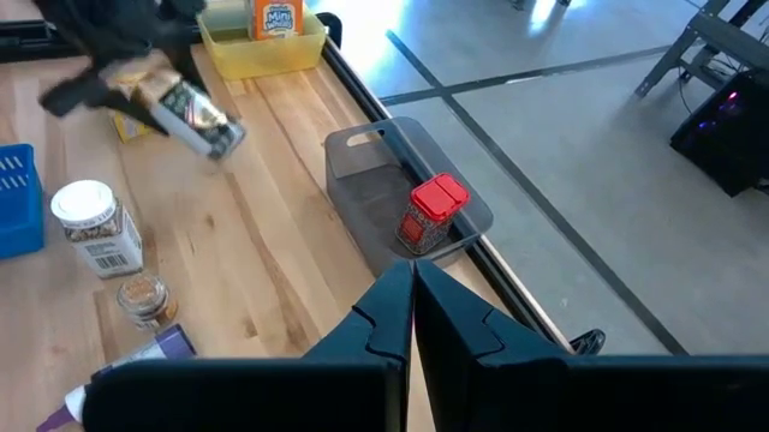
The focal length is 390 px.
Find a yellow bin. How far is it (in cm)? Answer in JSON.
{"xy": [246, 59], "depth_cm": 60.2}
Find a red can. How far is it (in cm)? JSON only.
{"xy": [439, 199], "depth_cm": 44.2}
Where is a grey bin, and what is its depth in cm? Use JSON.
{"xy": [377, 168], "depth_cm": 57.0}
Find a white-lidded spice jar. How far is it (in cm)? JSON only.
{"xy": [89, 210], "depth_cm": 32.8}
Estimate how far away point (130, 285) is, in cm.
34.6
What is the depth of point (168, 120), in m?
0.41
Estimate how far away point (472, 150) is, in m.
1.98
